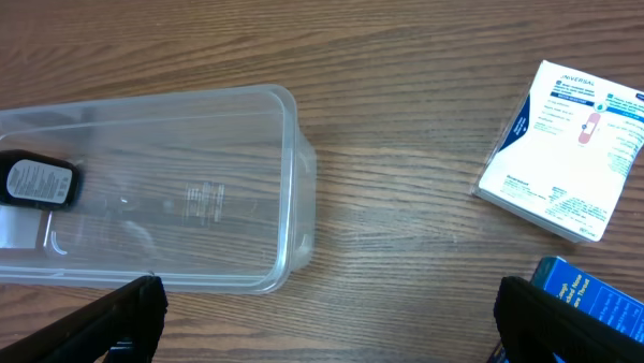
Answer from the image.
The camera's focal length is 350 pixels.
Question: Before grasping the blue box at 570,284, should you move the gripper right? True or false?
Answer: True

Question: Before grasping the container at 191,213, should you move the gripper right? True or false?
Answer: False

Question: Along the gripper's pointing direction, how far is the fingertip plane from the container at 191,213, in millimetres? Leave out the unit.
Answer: 214

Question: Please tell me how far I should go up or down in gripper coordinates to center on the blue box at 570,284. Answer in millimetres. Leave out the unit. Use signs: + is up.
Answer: -91

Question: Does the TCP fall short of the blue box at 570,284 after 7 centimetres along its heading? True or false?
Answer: True

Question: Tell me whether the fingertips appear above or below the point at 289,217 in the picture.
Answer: Below

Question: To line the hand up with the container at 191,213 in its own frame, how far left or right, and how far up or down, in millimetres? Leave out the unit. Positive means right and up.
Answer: -130, -107

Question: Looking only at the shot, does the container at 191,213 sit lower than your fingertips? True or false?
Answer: False

